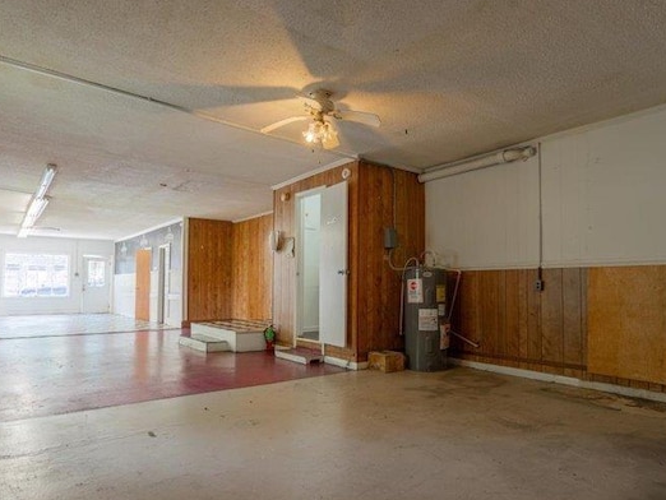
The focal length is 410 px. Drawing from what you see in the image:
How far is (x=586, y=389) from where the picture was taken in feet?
12.8

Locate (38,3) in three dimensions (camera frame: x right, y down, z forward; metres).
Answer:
(-1.66, -1.39, 2.38)

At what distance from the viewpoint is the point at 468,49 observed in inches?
111

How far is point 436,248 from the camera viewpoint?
5564mm

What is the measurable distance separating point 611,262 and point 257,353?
15.0 feet

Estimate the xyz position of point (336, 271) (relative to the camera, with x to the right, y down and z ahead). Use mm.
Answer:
(40, 276, 5263)

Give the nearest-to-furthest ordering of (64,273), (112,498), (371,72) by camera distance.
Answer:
(112,498)
(371,72)
(64,273)

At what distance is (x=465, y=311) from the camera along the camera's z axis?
5.19m

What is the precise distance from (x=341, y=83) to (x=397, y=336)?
3.20 m

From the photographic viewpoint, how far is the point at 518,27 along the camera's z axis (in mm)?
2590

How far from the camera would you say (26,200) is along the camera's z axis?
8006mm

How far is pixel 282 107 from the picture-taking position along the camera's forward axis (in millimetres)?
3761

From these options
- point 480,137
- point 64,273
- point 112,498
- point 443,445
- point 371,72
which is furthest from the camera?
point 64,273

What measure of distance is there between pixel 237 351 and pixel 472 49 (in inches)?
197

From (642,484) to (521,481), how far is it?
1.92 feet

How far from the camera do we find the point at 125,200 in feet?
26.0

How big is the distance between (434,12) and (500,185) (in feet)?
9.43

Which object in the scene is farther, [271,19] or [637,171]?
[637,171]

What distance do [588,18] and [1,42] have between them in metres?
3.71

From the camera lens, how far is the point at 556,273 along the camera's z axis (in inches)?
170

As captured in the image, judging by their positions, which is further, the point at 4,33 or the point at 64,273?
the point at 64,273

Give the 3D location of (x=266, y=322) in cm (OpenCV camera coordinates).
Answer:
(-130, 141, 795)
